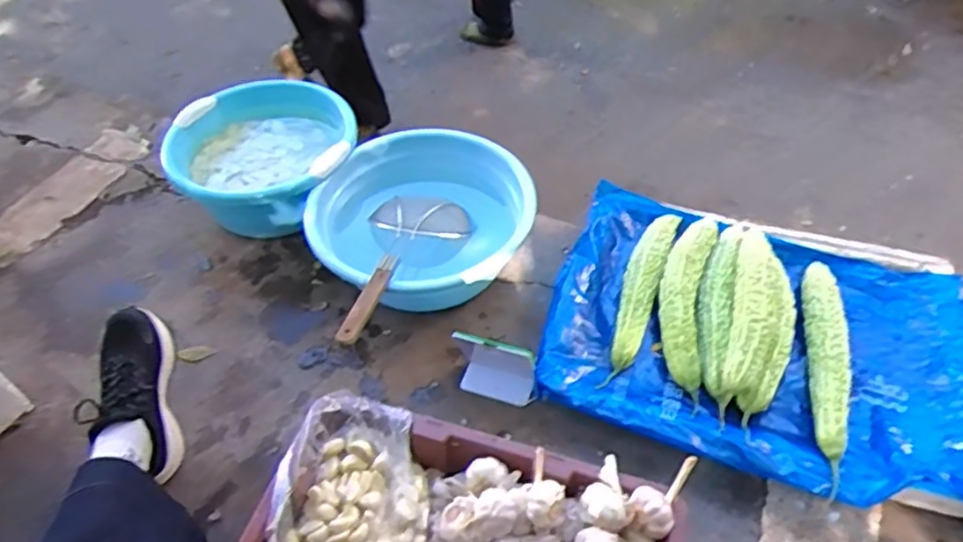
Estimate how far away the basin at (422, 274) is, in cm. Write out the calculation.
Edges: (303, 217), (536, 217)
True size ≈ 41.3 cm
Apparent size = 536 - 303 = 233 px
Focal length ≈ 650 px
Depth = focal length × true size / apparent size = 650 × 41.3 / 233 = 115.2 cm
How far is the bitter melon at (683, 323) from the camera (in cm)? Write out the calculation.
Edges: (705, 217), (685, 391)
True size ≈ 28.4 cm
Apparent size = √((705 - 685)² + (391 - 217)²) = 175 px
Depth = focal length × true size / apparent size = 650 × 28.4 / 175 = 105.5 cm
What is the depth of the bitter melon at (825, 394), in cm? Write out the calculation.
Edges: (813, 261), (833, 499)
True size ≈ 35.4 cm
Apparent size = √((833 - 813)² + (499 - 261)²) = 239 px
Depth = focal length × true size / apparent size = 650 × 35.4 / 239 = 96.3 cm
